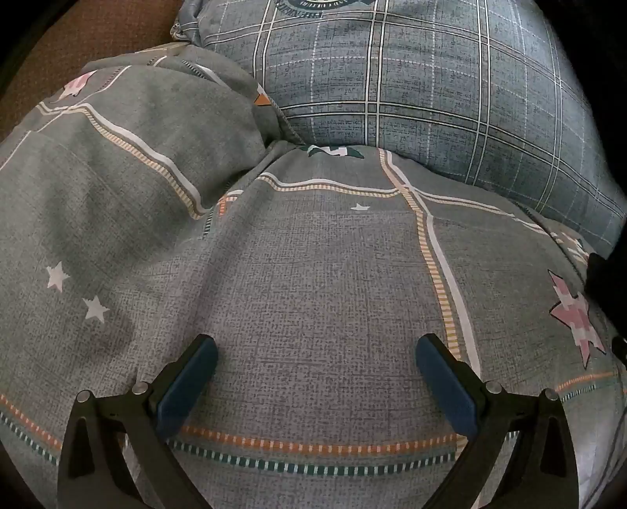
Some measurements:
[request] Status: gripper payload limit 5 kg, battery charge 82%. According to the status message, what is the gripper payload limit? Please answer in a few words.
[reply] 5 kg
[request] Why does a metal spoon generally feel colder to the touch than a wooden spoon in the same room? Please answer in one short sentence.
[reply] Metal conducts heat away from the skin faster than wood does.
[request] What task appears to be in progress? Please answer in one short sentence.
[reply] The gripper appears to be about to handle or arrange the fabric in front of it.
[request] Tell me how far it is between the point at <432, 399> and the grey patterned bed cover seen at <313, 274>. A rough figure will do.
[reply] 0.09 meters.
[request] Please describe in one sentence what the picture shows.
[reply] The picture shows two dark gripper jaws with bluish pads in front of rumpled grey fabric decorated with stars and striped lines, with a bluish-grey checked fabric item behind it.
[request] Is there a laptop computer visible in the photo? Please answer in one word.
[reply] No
